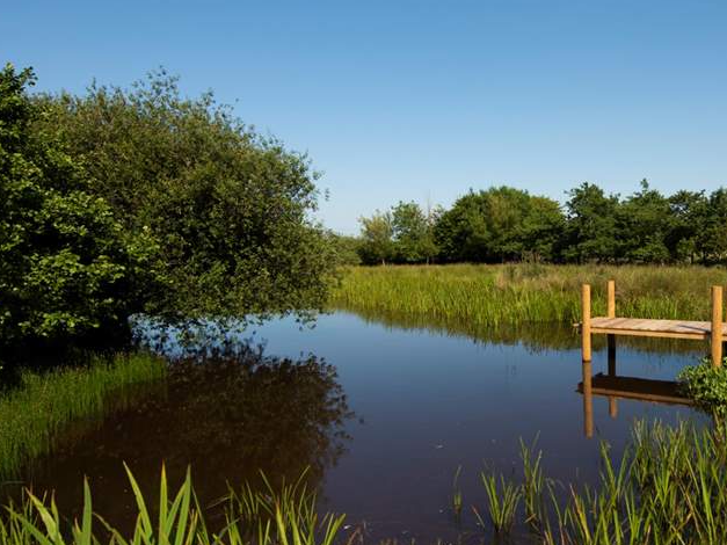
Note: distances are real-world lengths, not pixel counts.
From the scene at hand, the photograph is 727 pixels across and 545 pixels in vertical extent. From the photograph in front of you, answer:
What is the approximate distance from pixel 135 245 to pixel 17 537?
7941mm

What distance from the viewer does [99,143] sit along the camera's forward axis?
14127 millimetres

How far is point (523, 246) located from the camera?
171 ft

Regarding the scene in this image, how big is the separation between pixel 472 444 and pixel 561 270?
19.9 meters

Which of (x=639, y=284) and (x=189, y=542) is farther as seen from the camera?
(x=639, y=284)

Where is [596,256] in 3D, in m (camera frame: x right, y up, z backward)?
(17.51, 1.15, -42.29)

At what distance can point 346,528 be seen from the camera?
6.90m

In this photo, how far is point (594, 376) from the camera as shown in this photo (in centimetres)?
1352

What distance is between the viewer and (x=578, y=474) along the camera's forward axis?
24.7 feet

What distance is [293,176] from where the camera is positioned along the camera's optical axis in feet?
49.3

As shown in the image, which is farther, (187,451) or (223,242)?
(223,242)

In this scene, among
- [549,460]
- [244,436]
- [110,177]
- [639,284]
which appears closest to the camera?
[549,460]

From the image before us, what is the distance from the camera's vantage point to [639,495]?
645 centimetres

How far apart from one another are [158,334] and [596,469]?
12.4 m

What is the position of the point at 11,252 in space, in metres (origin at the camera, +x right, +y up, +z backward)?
(-4.96, 0.30, -9.80)

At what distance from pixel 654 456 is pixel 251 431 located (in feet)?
21.7

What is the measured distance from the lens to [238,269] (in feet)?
45.8

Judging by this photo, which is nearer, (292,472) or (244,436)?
(292,472)

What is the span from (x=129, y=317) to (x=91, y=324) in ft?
17.8

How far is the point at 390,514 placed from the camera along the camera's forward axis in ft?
23.5

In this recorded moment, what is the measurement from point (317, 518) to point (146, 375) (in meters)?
7.13

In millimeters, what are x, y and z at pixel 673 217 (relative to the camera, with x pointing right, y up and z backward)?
(22195, 3932, -39457)

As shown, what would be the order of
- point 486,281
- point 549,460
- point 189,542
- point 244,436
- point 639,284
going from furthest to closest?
point 486,281
point 639,284
point 244,436
point 549,460
point 189,542
